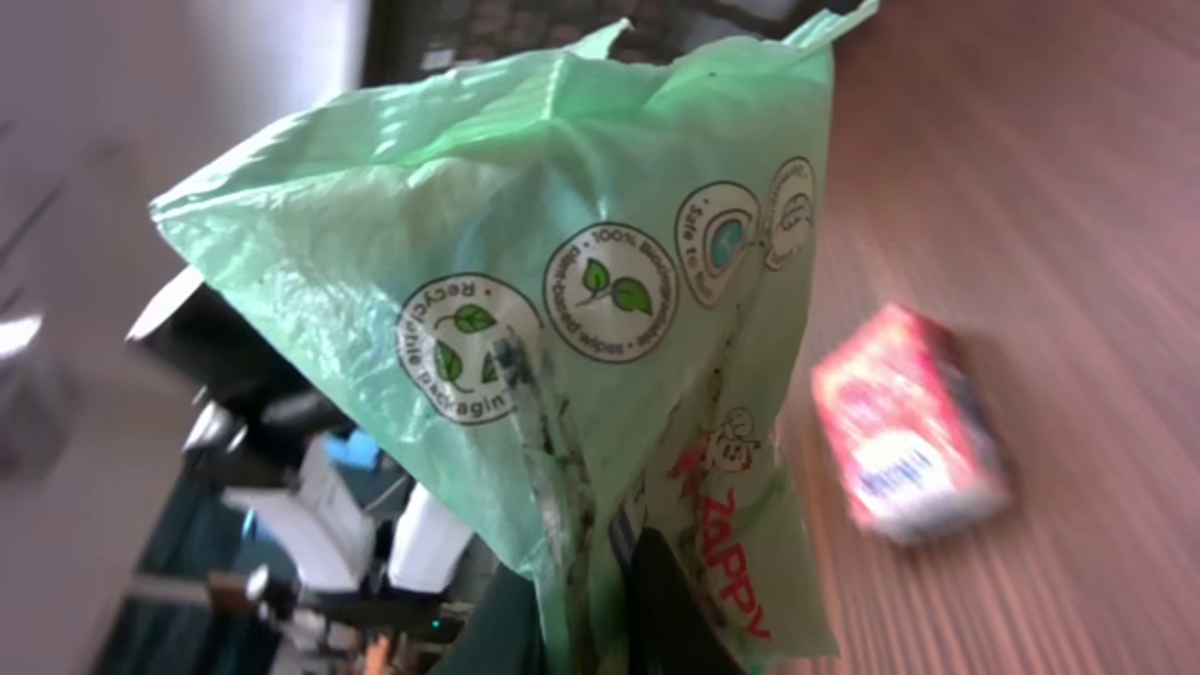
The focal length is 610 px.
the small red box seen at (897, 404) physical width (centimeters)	5.5
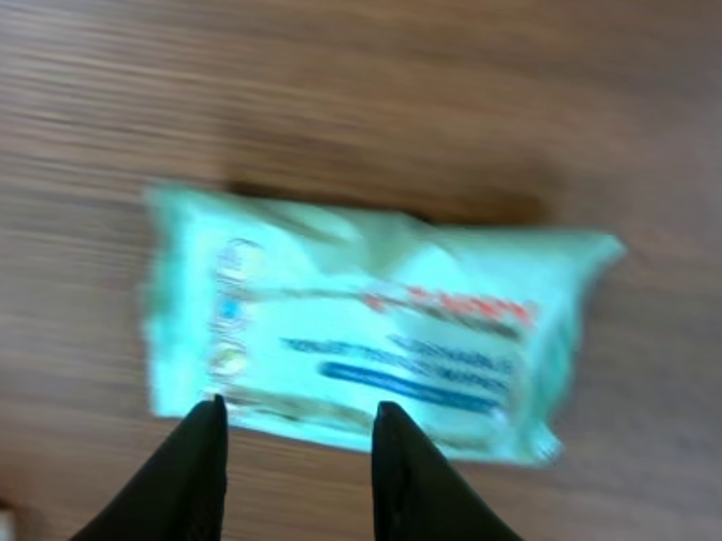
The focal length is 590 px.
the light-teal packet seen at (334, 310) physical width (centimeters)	7.1
